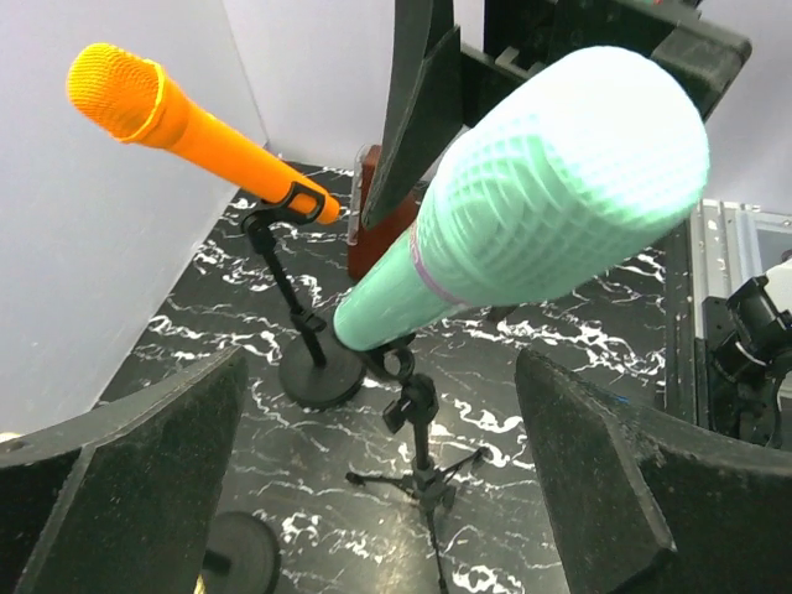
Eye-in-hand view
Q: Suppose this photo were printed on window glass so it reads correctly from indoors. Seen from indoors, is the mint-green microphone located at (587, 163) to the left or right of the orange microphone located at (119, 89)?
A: right
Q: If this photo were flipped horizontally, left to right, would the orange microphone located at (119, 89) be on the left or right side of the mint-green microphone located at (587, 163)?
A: right
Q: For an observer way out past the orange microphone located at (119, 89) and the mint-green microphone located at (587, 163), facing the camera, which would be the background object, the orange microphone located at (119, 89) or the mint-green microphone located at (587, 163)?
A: the mint-green microphone
